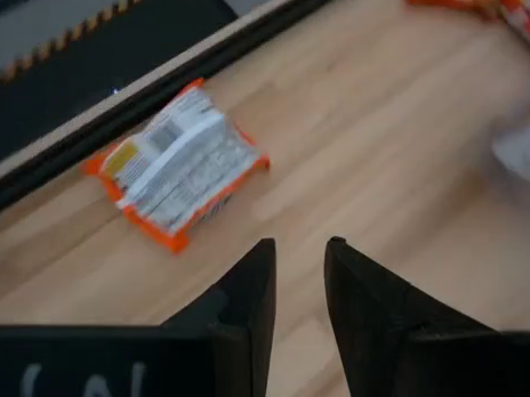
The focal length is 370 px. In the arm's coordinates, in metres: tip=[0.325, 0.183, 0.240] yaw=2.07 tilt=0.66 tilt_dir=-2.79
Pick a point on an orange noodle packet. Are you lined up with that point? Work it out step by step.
Orange noodle packet: pixel (178, 163)
Going straight down, the gripper lands at: (254, 294)
Gap right in the image ≈ -0.072 m
Gap up in the image ≈ 0.112 m
Image right, in the arm's axes = (cos(yaw), sin(yaw)) = (cos(2.07), sin(2.07)) = (-0.479, 0.878)
Image up, in the arm's axes = (-sin(yaw), cos(yaw)) = (-0.878, -0.479)
Move = gap right × image right + gap up × image up = -0.072 × (-0.479, 0.878) + 0.112 × (-0.878, -0.479) = (-0.064, -0.117) m
Goal = tip + move = (0.325, 0.183) + (-0.064, -0.117) = (0.261, 0.066) m
Length of the move = √((-0.064)² + (-0.117)²) = 0.133 m
Lined up (within 0.02 m)? 0.133 ≥ 0.02, so no
